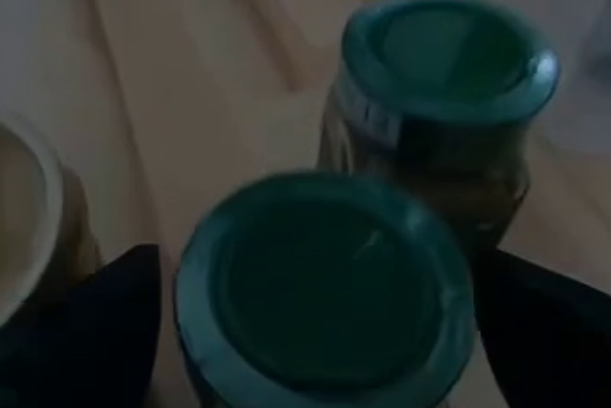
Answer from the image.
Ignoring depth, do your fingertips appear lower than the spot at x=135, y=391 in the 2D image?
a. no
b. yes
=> a.
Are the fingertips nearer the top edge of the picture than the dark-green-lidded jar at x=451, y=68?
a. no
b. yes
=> a.
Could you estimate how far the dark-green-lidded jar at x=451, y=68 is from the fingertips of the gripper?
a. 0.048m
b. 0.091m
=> a.
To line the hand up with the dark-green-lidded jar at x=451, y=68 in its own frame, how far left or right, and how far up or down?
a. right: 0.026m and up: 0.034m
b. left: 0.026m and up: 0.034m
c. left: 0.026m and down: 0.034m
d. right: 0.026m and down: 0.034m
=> a.
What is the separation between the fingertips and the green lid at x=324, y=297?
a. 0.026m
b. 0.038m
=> a.
